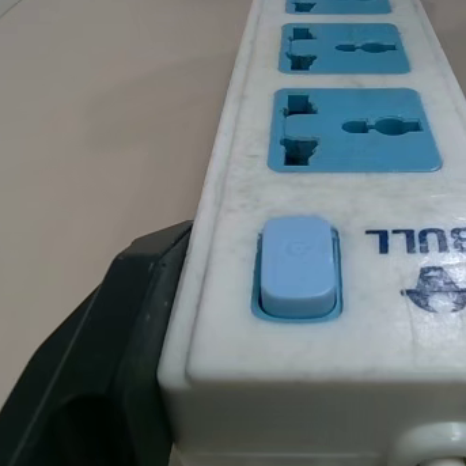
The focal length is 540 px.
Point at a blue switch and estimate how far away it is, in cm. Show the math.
Pixel: (298, 276)
Opposite edges: (260, 268), (338, 268)
Size in the image = 338 − 260 = 78 px
Physical size ≈ 1.1 cm
Distance = focal length × physical size ÷ size in the image = 540 × 1.1 ÷ 78 = 7.6 cm
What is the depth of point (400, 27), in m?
0.154
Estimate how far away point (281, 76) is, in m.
0.128
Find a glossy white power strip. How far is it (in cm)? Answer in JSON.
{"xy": [317, 409], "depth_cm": 6.8}
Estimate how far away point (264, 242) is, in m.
0.077
